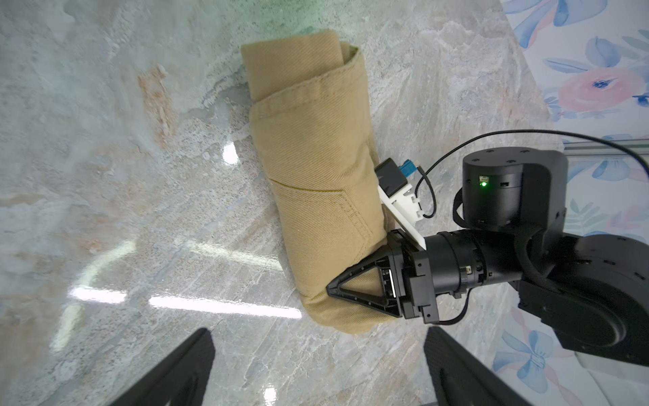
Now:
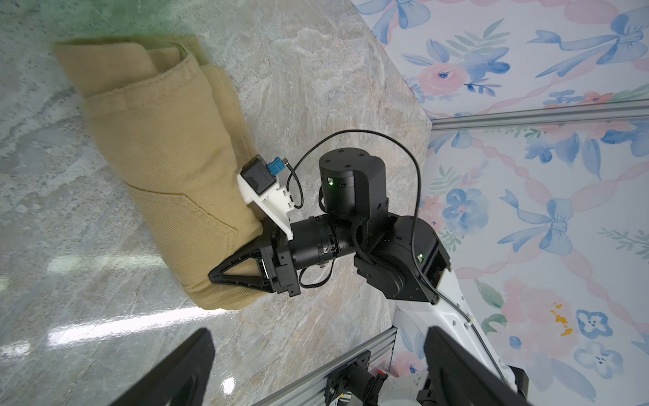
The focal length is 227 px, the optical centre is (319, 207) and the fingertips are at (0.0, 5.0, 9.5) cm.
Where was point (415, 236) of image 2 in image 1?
[640, 264]
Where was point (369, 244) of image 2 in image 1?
[542, 268]
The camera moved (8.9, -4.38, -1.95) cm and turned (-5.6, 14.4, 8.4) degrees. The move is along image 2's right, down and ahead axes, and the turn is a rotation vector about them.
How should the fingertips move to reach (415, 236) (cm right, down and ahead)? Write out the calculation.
Match in image 1: (640, 264)
Lens distortion: small
Corrected for the turn = (640, 264) rotated by (5.6, -14.4, -8.4) degrees = (512, 198)
Parallax in x = 512 - 415 = 97 px
Pixels from centre = 512 - 319 = 193 px
Depth = (focal length * move right - pixels from centre * move ahead) / parallax = (227 * 8.9 - 193 * (-1.95)) / 97 = (2020.3 - (-376.35)) / 97 = 2396.65 / 97 = 24.7 cm
Right of the camera ≈ 10.5 cm
Down from the camera ≈ 3.0 cm
Offset = (right, down, depth) - fingertips = (10.5, 3.0, 24.7) - (0.0, 5.0, 9.5) = (10.5, -2.0, 15.2) cm
Would the fingertips close on that exact spot? no
